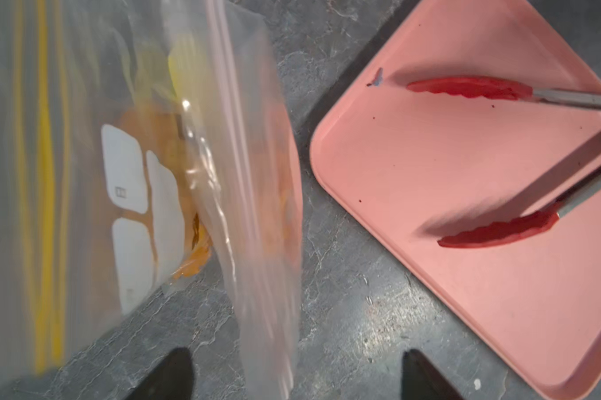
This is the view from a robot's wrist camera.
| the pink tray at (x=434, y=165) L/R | right |
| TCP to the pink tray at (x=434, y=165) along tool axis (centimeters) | 16.8 |
